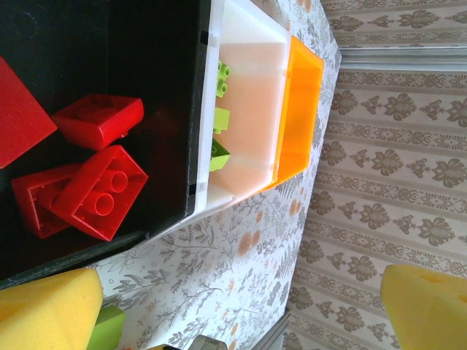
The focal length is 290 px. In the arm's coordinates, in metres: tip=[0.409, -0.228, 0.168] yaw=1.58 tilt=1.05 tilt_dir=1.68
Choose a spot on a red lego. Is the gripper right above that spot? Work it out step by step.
Red lego: pixel (91, 123)
Spot straight below the gripper: (60, 208)
Offset right in the picture ~ 0.025 m
Offset up in the picture ~ 0.039 m
Picture right, in the arm's axes = (cos(yaw), sin(yaw)) = (cos(1.58), sin(1.58)) = (-0.009, 1.000)
Picture up, in the arm's axes = (-sin(yaw), cos(yaw)) = (-1.000, -0.009)
Move = offset right * picture right + offset up * picture up = 0.025 * (-0.009, 1.000) + 0.039 * (-1.000, -0.009) = (-0.039, 0.025) m
Goal = tip + move = (0.409, -0.228) + (-0.039, 0.025) = (0.370, -0.203) m
Distance to move = sqrt((-0.039)**2 + 0.025**2) = 0.046 m
Lined up (within 0.02 m)? 0.046 >= 0.02, so no
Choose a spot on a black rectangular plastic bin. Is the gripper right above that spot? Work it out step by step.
Black rectangular plastic bin: pixel (70, 49)
Spot straight below the gripper: (60, 208)
Offset right in the picture ~ 0.045 m
Offset up in the picture ~ 0.079 m
Picture right, in the arm's axes = (cos(yaw), sin(yaw)) = (cos(1.58), sin(1.58)) = (-0.009, 1.000)
Picture up, in the arm's axes = (-sin(yaw), cos(yaw)) = (-1.000, -0.009)
Move = offset right * picture right + offset up * picture up = 0.045 * (-0.009, 1.000) + 0.079 * (-1.000, -0.009) = (-0.079, 0.044) m
Goal = tip + move = (0.409, -0.228) + (-0.079, 0.044) = (0.330, -0.184) m
Distance to move = sqrt((-0.079)**2 + 0.044**2) = 0.090 m
Lined up (within 0.02 m)? 0.090 >= 0.02, so no
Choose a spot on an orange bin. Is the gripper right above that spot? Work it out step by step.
Orange bin: pixel (305, 68)
Spot straight below the gripper: (60, 208)
Offset right in the picture ~ 0.302 m
Offset up in the picture ~ 0.063 m
Picture right, in the arm's axes = (cos(yaw), sin(yaw)) = (cos(1.58), sin(1.58)) = (-0.009, 1.000)
Picture up, in the arm's axes = (-sin(yaw), cos(yaw)) = (-1.000, -0.009)
Move = offset right * picture right + offset up * picture up = 0.302 * (-0.009, 1.000) + 0.063 * (-1.000, -0.009) = (-0.066, 0.301) m
Goal = tip + move = (0.409, -0.228) + (-0.066, 0.301) = (0.343, 0.073) m
Distance to move = sqrt((-0.066)**2 + 0.301**2) = 0.308 m
Lined up (within 0.02 m)? 0.308 >= 0.02, so no
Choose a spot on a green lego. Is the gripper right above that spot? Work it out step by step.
Green lego: pixel (220, 154)
Spot straight below the gripper: (60, 208)
Offset right in the picture ~ 0.151 m
Offset up in the picture ~ -0.012 m (as if seen from straight overhead; perspective puts the point's pixel above the landing spot)
Picture right, in the arm's axes = (cos(yaw), sin(yaw)) = (cos(1.58), sin(1.58)) = (-0.009, 1.000)
Picture up, in the arm's axes = (-sin(yaw), cos(yaw)) = (-1.000, -0.009)
Move = offset right * picture right + offset up * picture up = 0.151 * (-0.009, 1.000) + (-0.012) * (-1.000, -0.009) = (0.011, 0.151) m
Goal = tip + move = (0.409, -0.228) + (0.011, 0.151) = (0.420, -0.077) m
Distance to move = sqrt(0.011**2 + 0.151**2) = 0.151 m
Lined up (within 0.02 m)? 0.151 >= 0.02, so no
